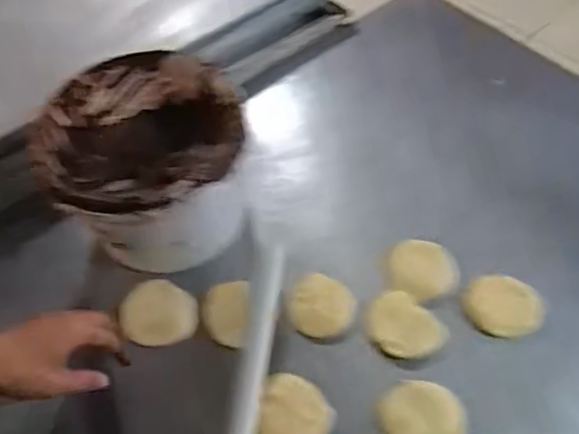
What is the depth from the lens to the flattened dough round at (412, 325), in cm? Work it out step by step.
Edges: (373, 299), (434, 352)
Actual span parallel to the image plane ≈ 8.7 cm
Apparent span = √((434 - 373)² + (352 - 299)²) = 81 px
Focal length ≈ 530 px
Depth = focal length × actual span / apparent span = 530 × 8.7 / 81 = 56.9 cm
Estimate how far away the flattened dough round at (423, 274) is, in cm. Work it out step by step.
Edges: (386, 272), (460, 272)
Actual span parallel to the image plane ≈ 8.7 cm
Apparent span = 460 - 386 = 74 px
Depth = focal length × actual span / apparent span = 530 × 8.7 / 74 = 62.3 cm
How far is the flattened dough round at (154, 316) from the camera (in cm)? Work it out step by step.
Edges: (118, 312), (198, 312)
Actual span parallel to the image plane ≈ 9.2 cm
Apparent span = 198 - 118 = 80 px
Depth = focal length × actual span / apparent span = 530 × 9.2 / 80 = 61.0 cm
